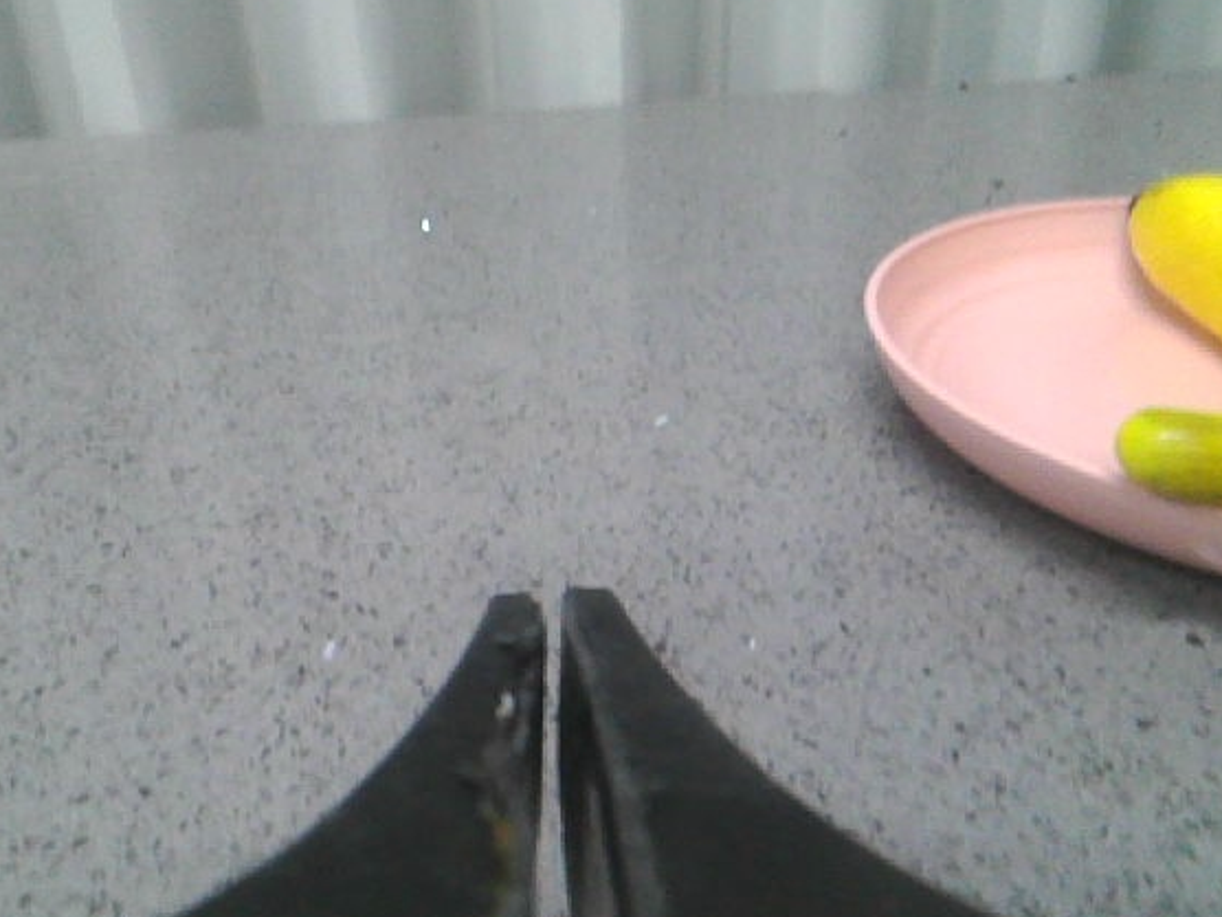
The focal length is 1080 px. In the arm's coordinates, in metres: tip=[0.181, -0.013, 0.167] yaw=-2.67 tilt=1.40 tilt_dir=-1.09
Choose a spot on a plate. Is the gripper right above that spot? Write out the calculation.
Plate: at (1007, 361)
Where the gripper would land: below the image
Gap right in the image ≈ 0.138 m
Gap up in the image ≈ 0.202 m
Image right, in the arm's axes = (cos(yaw), sin(yaw)) = (cos(-2.67), sin(-2.67)) = (-0.891, -0.454)
Image up, in the arm's axes = (-sin(yaw), cos(yaw)) = (0.454, -0.891)
Move = gap right × image right + gap up × image up = 0.138 × (-0.891, -0.454) + 0.202 × (0.454, -0.891) = (-0.031, -0.243) m
Target = tip + move = (0.181, -0.013) + (-0.031, -0.243) = (0.150, -0.256) m
Distance to move = √((-0.031)² + (-0.243)²) = 0.245 m
Lined up (within 0.02 m)? 0.245 ≥ 0.02, so no
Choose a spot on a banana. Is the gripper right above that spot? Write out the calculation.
Banana: at (1203, 249)
Where the gripper would land: below the image
Gap right in the image ≈ 0.194 m
Gap up in the image ≈ 0.215 m
Image right, in the arm's axes = (cos(yaw), sin(yaw)) = (cos(-2.67), sin(-2.67)) = (-0.891, -0.454)
Image up, in the arm's axes = (-sin(yaw), cos(yaw)) = (0.454, -0.891)
Move = gap right × image right + gap up × image up = 0.194 × (-0.891, -0.454) + 0.215 × (0.454, -0.891) = (-0.075, -0.280) m
Target = tip + move = (0.181, -0.013) + (-0.075, -0.280) = (0.106, -0.293) m
Distance to move = √((-0.075)² + (-0.280)²) = 0.290 m
Lined up (within 0.02 m)? 0.290 ≥ 0.02, so no
